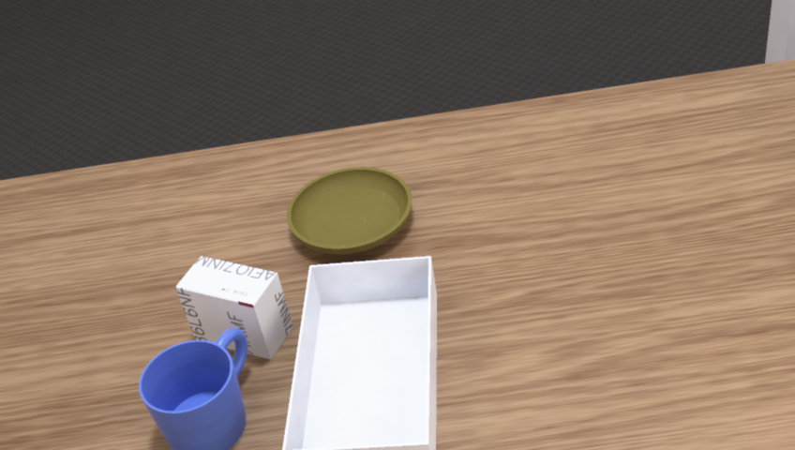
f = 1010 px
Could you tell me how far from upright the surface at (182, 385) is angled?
5 deg.
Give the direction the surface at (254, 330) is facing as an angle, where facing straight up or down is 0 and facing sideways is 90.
90 deg.
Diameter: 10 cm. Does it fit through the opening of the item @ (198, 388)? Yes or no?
No.
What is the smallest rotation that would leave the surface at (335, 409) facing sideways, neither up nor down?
90 deg.
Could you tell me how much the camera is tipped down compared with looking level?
40 deg.
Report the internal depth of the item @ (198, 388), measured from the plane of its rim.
5 cm.
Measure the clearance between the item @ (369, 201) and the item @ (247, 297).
8 cm.
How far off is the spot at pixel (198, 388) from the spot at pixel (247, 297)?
8 cm.
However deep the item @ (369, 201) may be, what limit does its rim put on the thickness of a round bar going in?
11 cm.
